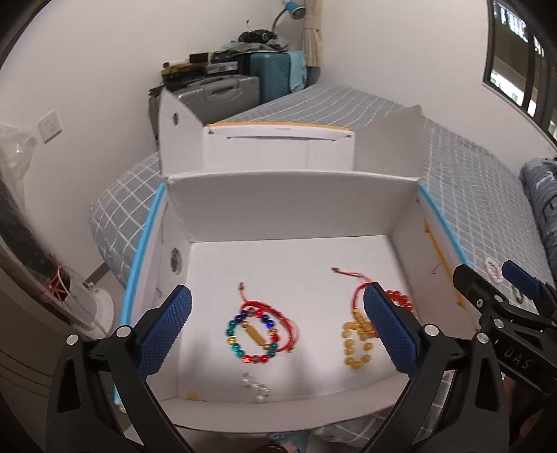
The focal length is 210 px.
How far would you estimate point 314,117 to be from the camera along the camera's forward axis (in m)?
0.750

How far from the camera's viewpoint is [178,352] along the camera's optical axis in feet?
0.664

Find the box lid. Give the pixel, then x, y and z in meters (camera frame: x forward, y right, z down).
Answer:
[278, 146], at (0.437, 0.004, -0.178)

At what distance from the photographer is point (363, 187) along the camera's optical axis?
253 mm

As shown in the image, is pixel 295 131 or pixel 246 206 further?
pixel 295 131

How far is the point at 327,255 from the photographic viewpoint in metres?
0.306

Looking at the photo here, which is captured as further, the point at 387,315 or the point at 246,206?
the point at 246,206

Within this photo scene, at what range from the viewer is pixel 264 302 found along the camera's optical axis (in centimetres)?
25.5

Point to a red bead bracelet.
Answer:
(400,299)

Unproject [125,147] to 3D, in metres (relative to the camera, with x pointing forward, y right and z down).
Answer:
(0.688, -0.637, -0.344)

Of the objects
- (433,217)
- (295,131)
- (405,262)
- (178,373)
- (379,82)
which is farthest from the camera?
(379,82)

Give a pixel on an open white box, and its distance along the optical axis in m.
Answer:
[289, 209], 0.273 m

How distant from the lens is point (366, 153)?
1.324 ft

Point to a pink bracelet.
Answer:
(492, 268)

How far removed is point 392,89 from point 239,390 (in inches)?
54.24

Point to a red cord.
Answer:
(282, 317)

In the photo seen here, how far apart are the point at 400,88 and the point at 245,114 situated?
0.894 meters

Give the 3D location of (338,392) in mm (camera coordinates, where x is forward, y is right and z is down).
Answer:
(182, 70, 184)

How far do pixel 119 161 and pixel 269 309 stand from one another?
886mm

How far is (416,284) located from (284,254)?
20.3 cm

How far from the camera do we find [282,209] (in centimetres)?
27.3

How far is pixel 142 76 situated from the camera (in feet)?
1.861

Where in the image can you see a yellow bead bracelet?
(355,344)
